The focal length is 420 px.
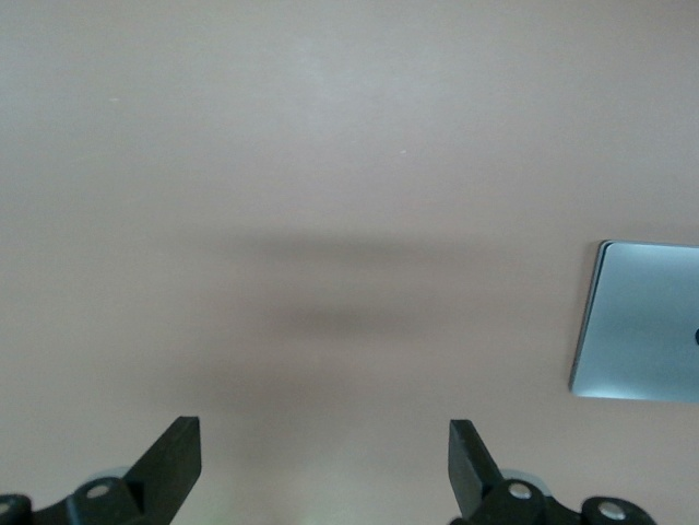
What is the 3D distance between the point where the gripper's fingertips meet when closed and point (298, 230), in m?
0.36

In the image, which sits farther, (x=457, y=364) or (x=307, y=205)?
(x=457, y=364)

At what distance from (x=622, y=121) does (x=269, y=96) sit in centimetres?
40.0

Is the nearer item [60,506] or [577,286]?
[60,506]

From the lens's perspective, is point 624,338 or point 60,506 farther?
point 624,338

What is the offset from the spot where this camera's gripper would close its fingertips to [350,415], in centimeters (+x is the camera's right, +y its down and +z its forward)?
(0.7, 13.7, 40.8)

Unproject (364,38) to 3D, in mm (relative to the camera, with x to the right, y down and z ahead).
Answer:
(12, -247, 455)

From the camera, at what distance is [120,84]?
46.7 cm

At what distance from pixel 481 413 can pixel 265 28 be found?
541 millimetres

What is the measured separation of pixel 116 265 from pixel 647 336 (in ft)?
2.22

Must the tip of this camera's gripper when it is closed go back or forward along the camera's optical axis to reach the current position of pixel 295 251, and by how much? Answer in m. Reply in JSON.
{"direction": "forward", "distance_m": 0.351}

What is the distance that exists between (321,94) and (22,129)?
0.34 meters

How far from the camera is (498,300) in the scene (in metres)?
0.53

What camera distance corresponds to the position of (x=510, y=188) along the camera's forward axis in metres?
0.50

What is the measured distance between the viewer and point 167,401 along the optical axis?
0.57 m

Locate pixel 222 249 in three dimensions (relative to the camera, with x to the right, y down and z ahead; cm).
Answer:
(-15.9, -2.1, 51.5)

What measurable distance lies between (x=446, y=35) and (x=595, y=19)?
161mm

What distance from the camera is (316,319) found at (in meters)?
0.54

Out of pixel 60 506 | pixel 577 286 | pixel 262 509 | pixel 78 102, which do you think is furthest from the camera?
pixel 262 509

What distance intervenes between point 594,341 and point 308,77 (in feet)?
1.57

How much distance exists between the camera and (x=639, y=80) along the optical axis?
18.34 inches

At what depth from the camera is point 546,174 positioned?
0.49 meters

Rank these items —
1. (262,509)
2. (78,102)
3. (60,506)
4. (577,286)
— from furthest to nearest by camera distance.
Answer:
(262,509) > (577,286) > (78,102) > (60,506)

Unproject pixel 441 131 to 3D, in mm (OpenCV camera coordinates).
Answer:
(101, -154, 480)

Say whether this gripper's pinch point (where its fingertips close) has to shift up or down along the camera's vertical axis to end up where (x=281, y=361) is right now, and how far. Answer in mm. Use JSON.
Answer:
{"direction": "down", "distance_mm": 60}

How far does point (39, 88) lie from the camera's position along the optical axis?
0.47 metres

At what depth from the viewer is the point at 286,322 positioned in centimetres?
53.8
